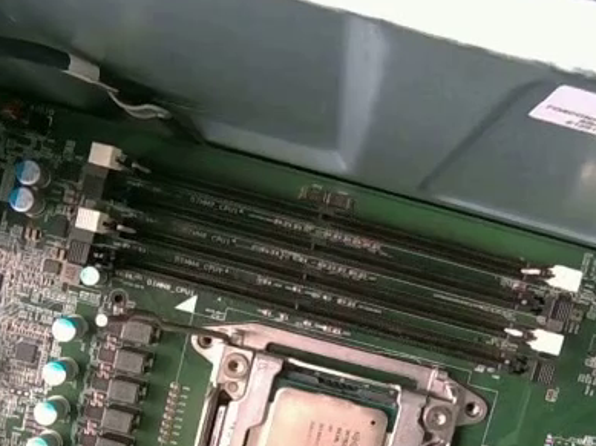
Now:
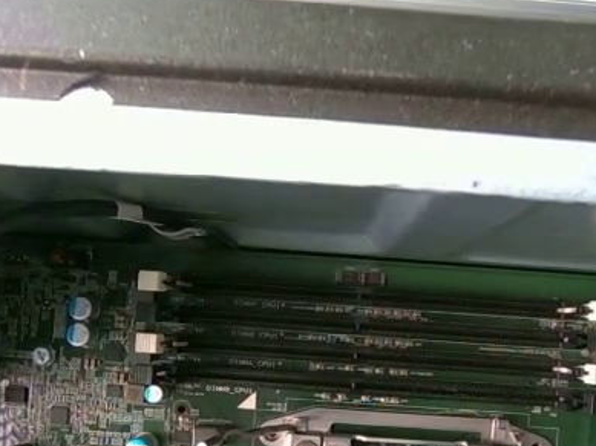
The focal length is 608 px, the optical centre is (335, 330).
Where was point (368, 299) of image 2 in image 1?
[329, 221]
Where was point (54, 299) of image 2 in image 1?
[5, 160]
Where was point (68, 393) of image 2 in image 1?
[4, 260]
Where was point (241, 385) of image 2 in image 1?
[183, 285]
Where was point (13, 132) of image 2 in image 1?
out of view
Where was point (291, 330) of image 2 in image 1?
[245, 238]
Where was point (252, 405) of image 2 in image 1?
[190, 308]
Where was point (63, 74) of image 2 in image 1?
out of view
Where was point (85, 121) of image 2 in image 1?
out of view
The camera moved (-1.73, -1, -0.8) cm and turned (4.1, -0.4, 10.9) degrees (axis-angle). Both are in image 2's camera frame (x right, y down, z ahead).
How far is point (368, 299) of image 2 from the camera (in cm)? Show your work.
Same point in image 1: (329, 221)
Lens distortion: small
Corrected for the turn = (329, 221) rotated by (-4.1, 0.4, -10.9) degrees = (317, 268)
Disparity in x = 317 - 368 = -51 px
Pixels from centre = 317 - 335 = -18 px
Depth = (focal length * move right - pixels from centre * move ahead) / disparity = (608 * (-1.73) - (-18) * (-0.8)) / (-51) = (-1051.84 - 14.4) / (-51) = -1066.24 / (-51) = 20.9 cm
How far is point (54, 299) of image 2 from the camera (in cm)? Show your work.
Same point in image 1: (5, 160)
Lens distortion: small
Corrected for the turn = (5, 160) rotated by (-4.1, 0.4, -10.9) degrees = (-7, 270)
Disparity in x = -7 - 54 = -61 px
Pixels from centre = -7 - 335 = -342 px
Depth = (focal length * move right - pixels from centre * move ahead) / disparity = (608 * (-1.73) - (-342) * (-0.8)) / (-61) = (-1051.84 - 273.6) / (-61) = -1325.44 / (-61) = 21.7 cm
